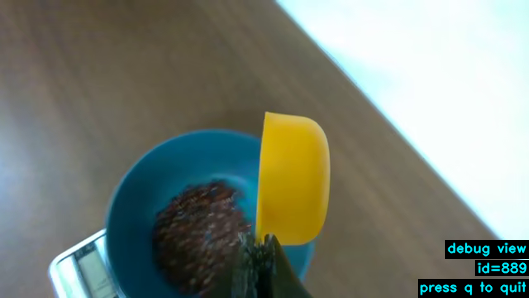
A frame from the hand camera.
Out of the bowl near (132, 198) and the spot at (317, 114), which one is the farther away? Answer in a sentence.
It would be the spot at (317, 114).
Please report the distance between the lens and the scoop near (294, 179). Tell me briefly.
About 4.2 inches from the camera.
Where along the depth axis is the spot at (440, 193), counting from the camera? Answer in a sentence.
It's 15.7 inches away.
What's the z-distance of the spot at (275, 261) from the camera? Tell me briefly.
Depth: 2.8 inches.
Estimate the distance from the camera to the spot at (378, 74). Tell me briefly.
Roughly 16.9 inches from the viewpoint.
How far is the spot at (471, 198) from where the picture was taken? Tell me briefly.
Around 15.4 inches.
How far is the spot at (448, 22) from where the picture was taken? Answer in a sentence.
The depth is 12.6 inches.
